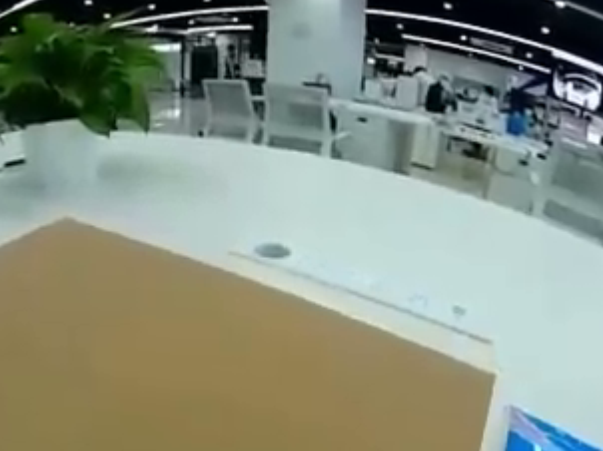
Q1. farther from camera: the plant @ [68, 70] or point [294, 74]?
A1. point [294, 74]

Q2. Which of these is closer to the viewer: point [102, 382] or point [404, 372]?
A2. point [102, 382]

Q3. How far is point [294, 74] away from point [102, 382]?
A3. approx. 18.6 ft

